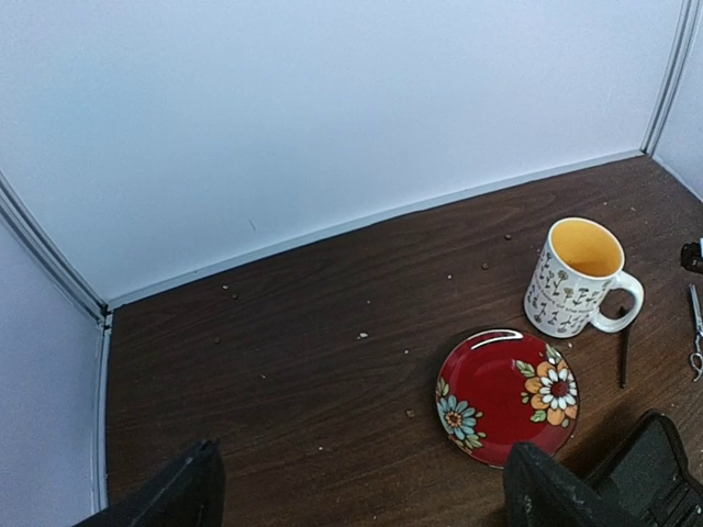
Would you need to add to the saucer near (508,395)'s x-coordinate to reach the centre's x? no
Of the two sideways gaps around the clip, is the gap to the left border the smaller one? no
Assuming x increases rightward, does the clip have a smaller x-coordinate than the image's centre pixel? no
